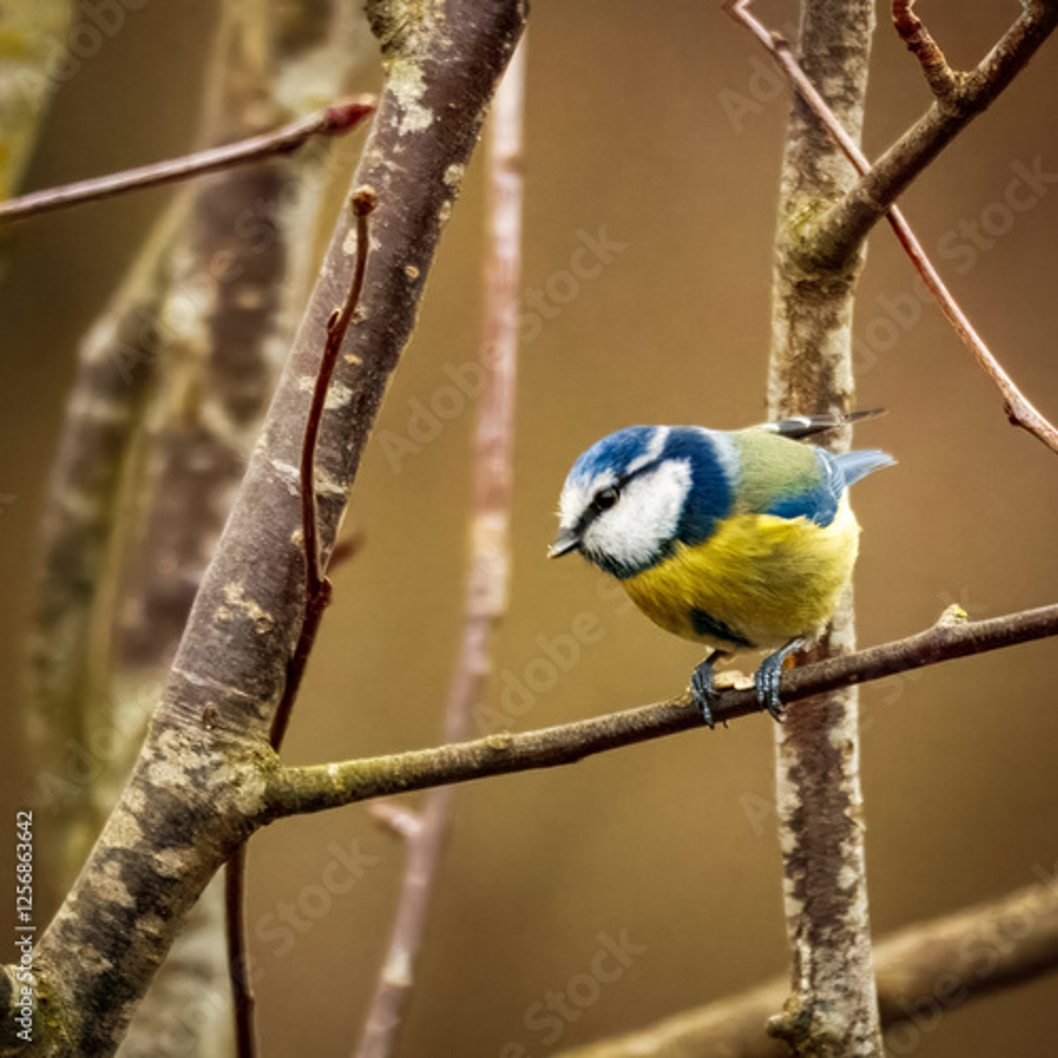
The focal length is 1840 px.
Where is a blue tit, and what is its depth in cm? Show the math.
Pixel: (720, 532)
Edge pixels: (563, 494), (851, 566)
Size in the image = sqrt((851 - 563)**2 + (566 - 494)**2) = 297 px
True size ~ 7.5 cm
Depth = focal length * true size / size in the image = 1840 * 7.5 / 297 = 46.5 cm
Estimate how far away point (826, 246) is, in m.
0.426
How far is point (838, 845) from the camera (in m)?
0.441
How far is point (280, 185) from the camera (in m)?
0.529
